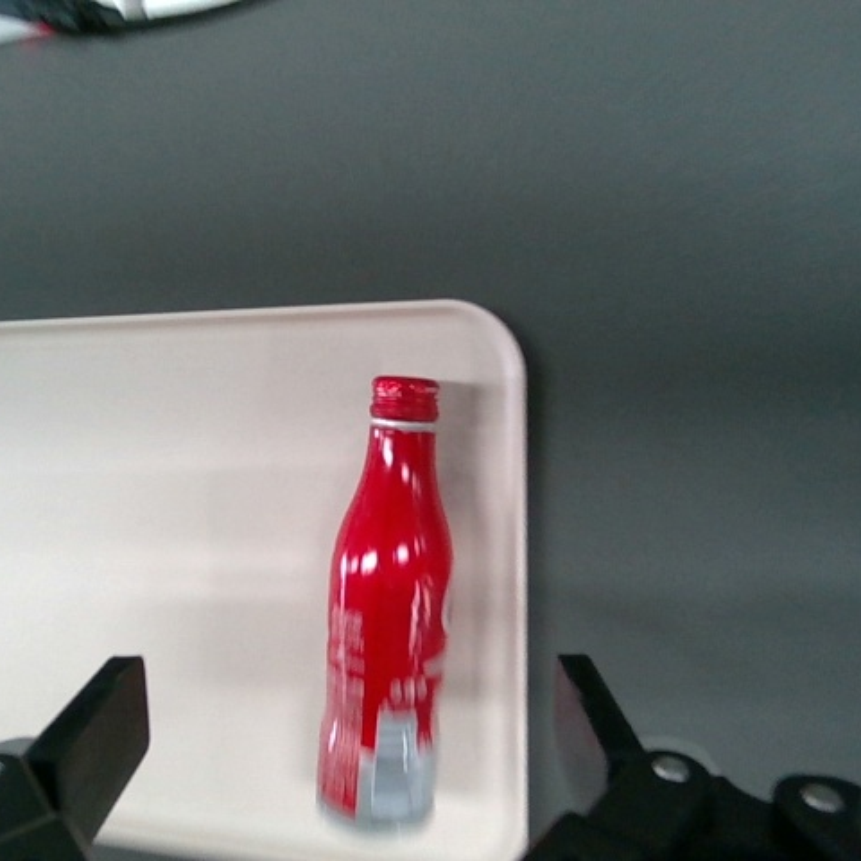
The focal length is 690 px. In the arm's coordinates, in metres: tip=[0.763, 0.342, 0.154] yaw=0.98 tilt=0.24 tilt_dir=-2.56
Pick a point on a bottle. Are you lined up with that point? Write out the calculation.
Bottle: at (388, 605)
Going straight down, the gripper lands at: (437, 546)
Gap right in the picture ≈ -0.018 m
Gap up in the picture ≈ -0.022 m
Picture right, in the arm's axes = (cos(yaw), sin(yaw)) = (cos(0.98), sin(0.98)) = (0.557, 0.830)
Picture up, in the arm's axes = (-sin(yaw), cos(yaw)) = (-0.830, 0.557)
Move = gap right * picture right + gap up * picture up = -0.018 * (0.557, 0.830) + (-0.022) * (-0.830, 0.557) = (0.008, -0.027) m
New position = tip + move = (0.763, 0.342) + (0.008, -0.027) = (0.771, 0.315) m
Distance to move = sqrt(0.008^2 + (-0.027)^2) = 0.028 m
Lined up (within 0.02 m)? 0.028 >= 0.02, so no
